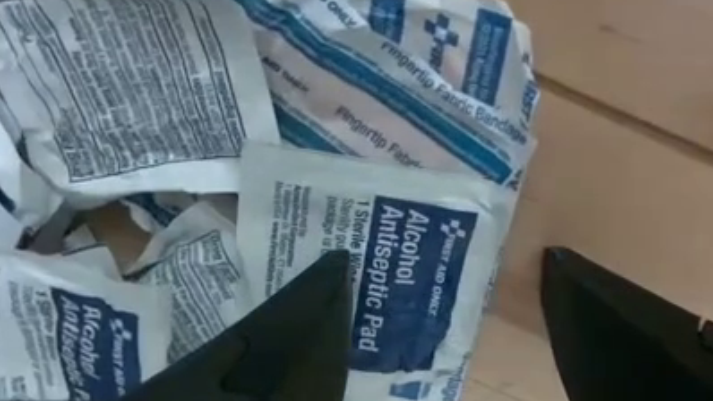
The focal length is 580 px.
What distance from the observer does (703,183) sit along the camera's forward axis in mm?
98

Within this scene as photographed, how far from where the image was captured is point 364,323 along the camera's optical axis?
0.113m

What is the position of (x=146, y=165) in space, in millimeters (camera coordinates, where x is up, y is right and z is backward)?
(7, -39, -113)

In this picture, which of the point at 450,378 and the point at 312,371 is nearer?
the point at 312,371

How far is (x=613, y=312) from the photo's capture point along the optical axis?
7.7 cm

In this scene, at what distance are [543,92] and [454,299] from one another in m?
0.041

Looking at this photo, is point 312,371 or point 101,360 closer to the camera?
point 312,371

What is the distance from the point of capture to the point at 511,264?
4.38 inches

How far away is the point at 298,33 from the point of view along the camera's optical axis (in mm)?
99

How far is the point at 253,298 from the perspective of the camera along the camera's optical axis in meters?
0.115

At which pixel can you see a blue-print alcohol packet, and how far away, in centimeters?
(395, 278), 10.9 centimeters

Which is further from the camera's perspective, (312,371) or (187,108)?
(187,108)

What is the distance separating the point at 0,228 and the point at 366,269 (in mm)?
73

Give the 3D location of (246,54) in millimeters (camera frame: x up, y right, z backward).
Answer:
(25, -19, -102)

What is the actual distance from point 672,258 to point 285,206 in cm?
7.2

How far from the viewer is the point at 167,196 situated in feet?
0.385

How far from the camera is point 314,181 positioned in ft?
0.345

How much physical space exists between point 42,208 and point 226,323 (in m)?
0.043
